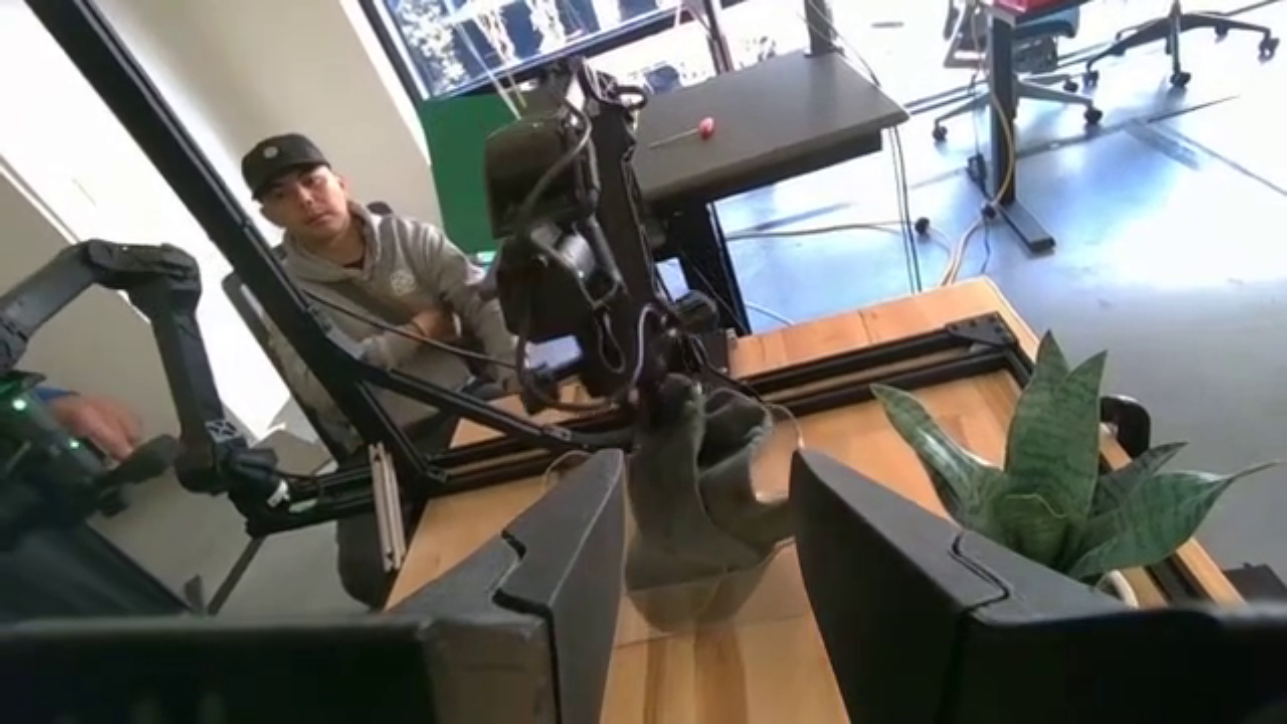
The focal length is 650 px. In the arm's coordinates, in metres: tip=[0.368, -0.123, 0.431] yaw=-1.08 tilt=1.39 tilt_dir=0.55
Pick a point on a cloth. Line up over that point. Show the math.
Cloth: pixel (708, 531)
Going straight down, the gripper lands: below the image
Error right in the image ≈ -0.063 m
Error up in the image ≈ 0.274 m
Image right, in the arm's axes = (cos(yaw), sin(yaw)) = (cos(-1.08), sin(-1.08)) = (0.471, -0.882)
Image up, in the arm's axes = (-sin(yaw), cos(yaw)) = (0.882, 0.471)
Move = error right · image right + error up · image up = -0.063 · (0.471, -0.882) + 0.274 · (0.882, 0.471) = (0.212, 0.185) m
New position = tip + move = (0.368, -0.123) + (0.212, 0.185) = (0.580, 0.062) m
Distance to move = √(0.212² + 0.185²) = 0.281 m
Lined up to begin with (within 0.02 m)? 0.281 ≥ 0.02, so no
